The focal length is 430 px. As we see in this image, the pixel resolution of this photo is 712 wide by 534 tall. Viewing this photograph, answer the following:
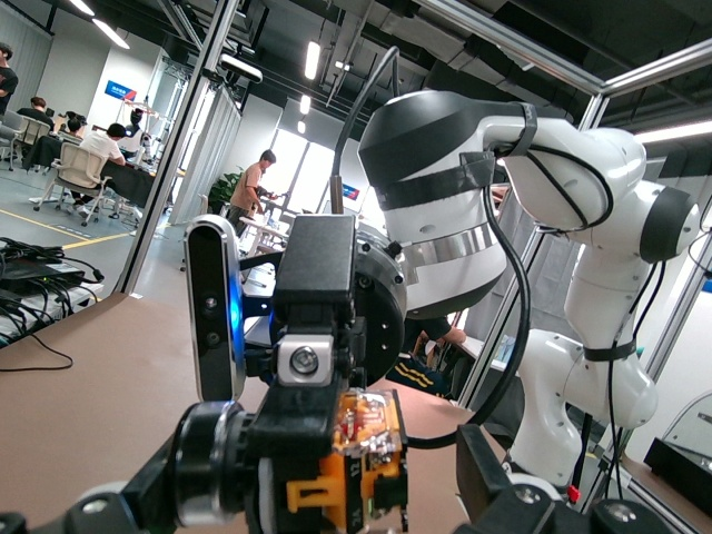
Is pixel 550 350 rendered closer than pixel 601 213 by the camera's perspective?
No

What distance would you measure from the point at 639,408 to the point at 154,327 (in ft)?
3.801

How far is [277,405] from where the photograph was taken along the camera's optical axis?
134 millimetres

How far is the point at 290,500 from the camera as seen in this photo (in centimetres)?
12.3

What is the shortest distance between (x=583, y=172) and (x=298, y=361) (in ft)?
1.503

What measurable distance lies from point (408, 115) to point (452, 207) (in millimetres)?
88

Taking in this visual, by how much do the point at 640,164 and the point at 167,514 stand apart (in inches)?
22.97

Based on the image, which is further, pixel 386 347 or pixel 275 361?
pixel 386 347

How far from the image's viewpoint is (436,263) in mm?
373

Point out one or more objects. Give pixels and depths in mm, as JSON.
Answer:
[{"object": "switch", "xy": [362, 451], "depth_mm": 128}]

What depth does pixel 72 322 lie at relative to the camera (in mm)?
1042

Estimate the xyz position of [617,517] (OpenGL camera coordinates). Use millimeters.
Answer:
(57, -54, -94)

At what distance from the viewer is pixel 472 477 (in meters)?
0.129

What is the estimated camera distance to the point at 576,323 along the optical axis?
0.718 metres

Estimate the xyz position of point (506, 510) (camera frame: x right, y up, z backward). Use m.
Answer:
(0.034, -0.056, -0.100)

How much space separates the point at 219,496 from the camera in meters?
0.122

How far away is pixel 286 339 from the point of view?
5.84 inches

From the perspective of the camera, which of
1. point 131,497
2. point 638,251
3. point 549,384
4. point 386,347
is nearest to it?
point 131,497
